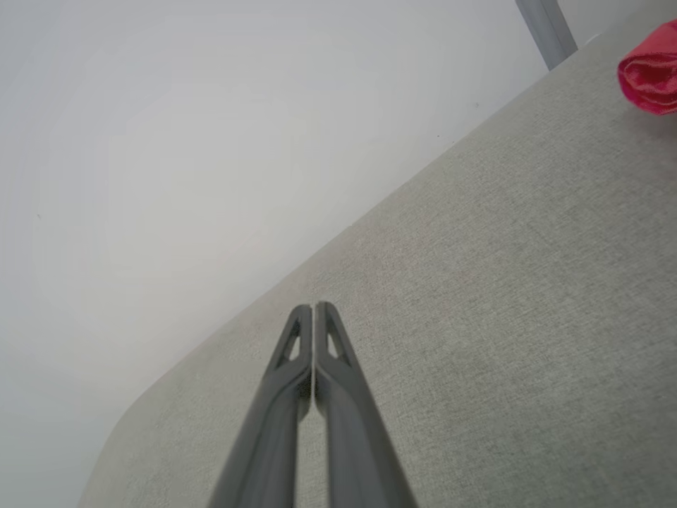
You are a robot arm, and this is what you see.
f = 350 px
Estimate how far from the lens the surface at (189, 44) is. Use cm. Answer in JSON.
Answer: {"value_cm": 38.4}
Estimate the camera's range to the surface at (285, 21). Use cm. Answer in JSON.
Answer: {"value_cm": 39.4}
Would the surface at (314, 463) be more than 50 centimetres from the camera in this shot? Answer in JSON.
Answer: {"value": false}
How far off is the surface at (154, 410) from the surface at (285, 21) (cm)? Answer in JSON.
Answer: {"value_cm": 56.5}
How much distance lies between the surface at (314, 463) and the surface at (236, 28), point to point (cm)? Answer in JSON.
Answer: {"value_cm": 44.1}
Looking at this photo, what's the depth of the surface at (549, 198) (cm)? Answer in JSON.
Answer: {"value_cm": 23.6}
